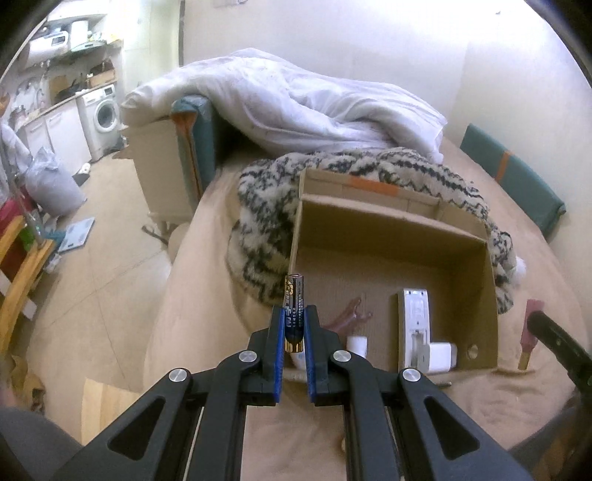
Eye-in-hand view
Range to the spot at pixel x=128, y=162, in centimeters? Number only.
155.2
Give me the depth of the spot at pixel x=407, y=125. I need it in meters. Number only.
0.582
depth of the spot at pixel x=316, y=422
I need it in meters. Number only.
0.211
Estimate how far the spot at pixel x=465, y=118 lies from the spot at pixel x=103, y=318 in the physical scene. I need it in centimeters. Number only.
254.9
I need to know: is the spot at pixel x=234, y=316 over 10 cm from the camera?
yes
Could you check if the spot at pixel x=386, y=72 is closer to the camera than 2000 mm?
yes
